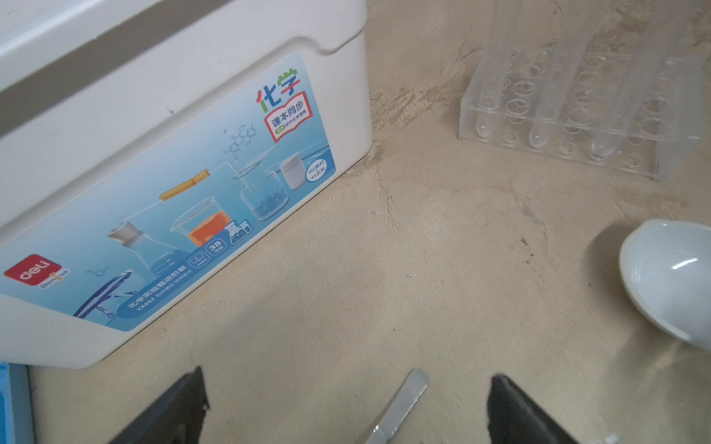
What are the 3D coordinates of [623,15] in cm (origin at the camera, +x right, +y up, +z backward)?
(25.2, 18.2, -30.2)

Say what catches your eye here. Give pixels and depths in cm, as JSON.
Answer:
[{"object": "tabletop", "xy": [351, 257], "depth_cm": 22.9}, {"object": "tweezers", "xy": [388, 421], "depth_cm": 17.3}]

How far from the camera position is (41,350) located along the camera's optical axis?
0.180 meters

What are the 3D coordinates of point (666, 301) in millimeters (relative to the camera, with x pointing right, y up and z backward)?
(160, -38, -170)

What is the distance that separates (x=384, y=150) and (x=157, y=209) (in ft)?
0.579

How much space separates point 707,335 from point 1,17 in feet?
1.577

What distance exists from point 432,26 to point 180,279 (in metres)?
0.348

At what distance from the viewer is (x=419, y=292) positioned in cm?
20.6

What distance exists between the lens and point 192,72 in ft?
0.447

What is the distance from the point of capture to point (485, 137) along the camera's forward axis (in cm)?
25.3

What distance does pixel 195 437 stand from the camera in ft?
0.280

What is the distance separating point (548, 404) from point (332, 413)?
0.112m

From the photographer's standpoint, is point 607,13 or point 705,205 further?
point 607,13

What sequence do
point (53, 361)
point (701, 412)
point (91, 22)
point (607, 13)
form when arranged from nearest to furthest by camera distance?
point (91, 22)
point (701, 412)
point (53, 361)
point (607, 13)

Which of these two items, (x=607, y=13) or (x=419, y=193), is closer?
(x=419, y=193)

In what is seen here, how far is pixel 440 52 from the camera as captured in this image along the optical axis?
0.328 meters

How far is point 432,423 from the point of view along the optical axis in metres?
0.171

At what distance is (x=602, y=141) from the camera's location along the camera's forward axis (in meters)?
0.217
